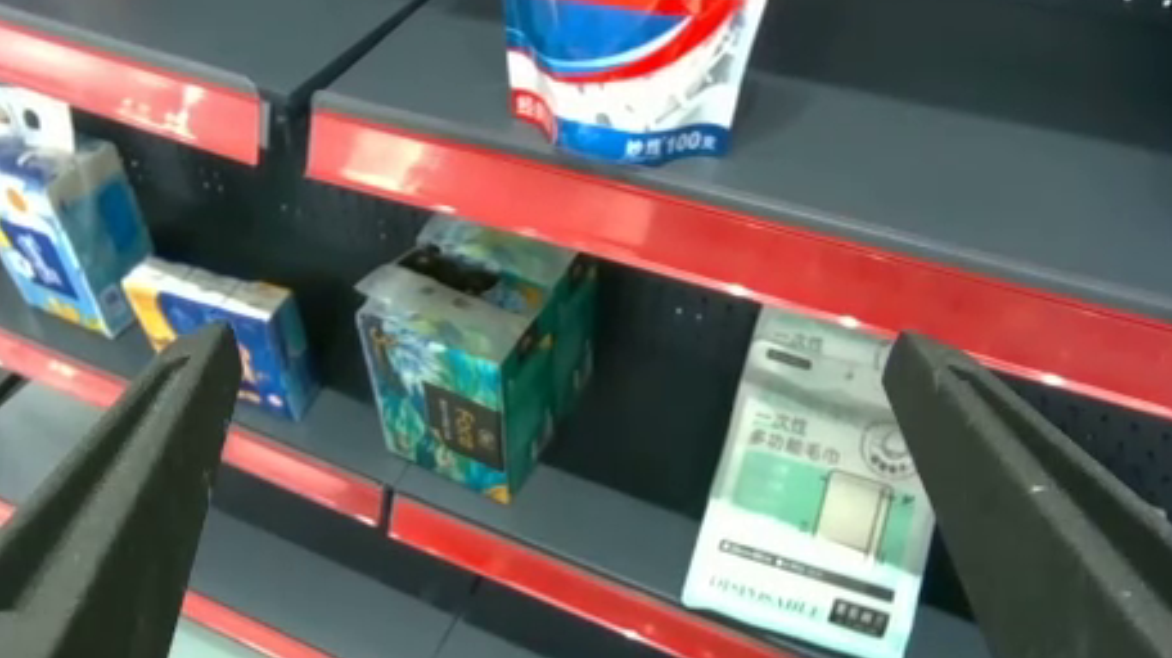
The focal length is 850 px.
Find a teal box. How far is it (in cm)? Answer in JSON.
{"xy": [476, 355], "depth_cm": 61.5}
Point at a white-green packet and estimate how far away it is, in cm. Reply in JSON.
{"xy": [816, 497], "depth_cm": 66.5}
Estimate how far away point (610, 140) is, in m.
0.417
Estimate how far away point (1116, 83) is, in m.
0.478
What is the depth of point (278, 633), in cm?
102.4
